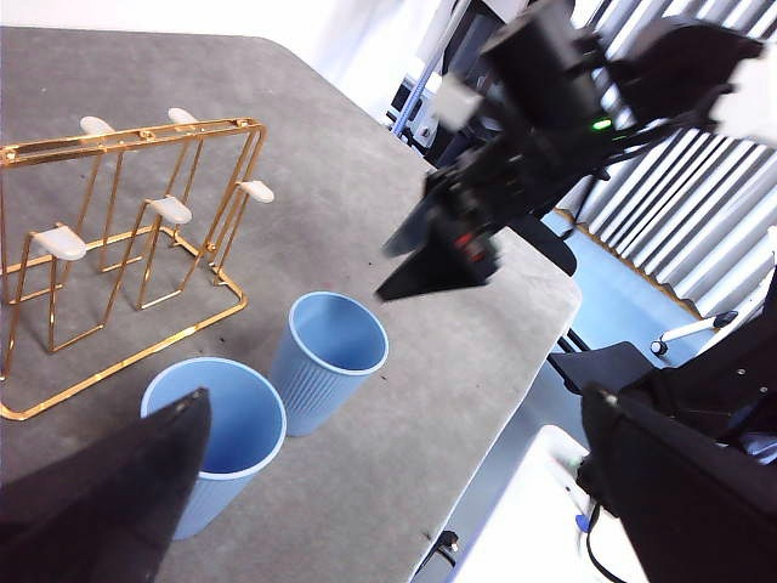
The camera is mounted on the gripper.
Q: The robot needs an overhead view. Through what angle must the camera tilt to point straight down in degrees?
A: 56 degrees
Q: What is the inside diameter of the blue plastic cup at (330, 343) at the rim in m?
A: 0.076 metres
